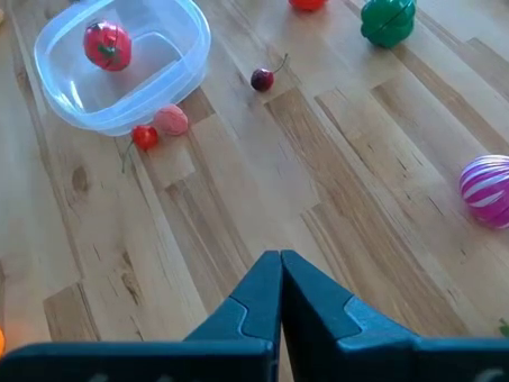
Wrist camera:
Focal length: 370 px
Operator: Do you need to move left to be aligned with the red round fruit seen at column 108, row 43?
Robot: yep
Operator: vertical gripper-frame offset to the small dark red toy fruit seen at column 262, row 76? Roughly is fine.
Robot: up by 5 cm
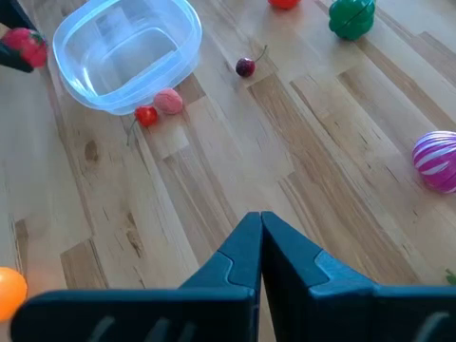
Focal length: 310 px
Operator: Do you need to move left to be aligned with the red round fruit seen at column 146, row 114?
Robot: yep
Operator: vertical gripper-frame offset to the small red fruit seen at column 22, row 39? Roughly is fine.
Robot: up by 7 cm
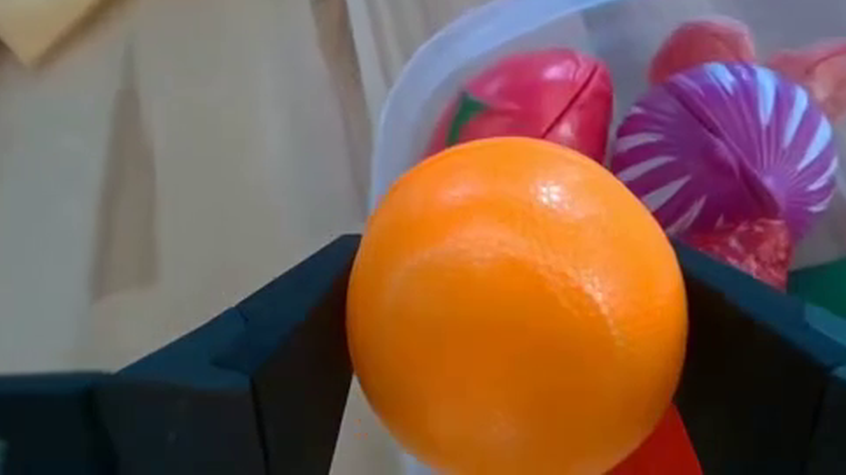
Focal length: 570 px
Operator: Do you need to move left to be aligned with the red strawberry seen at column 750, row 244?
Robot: nope
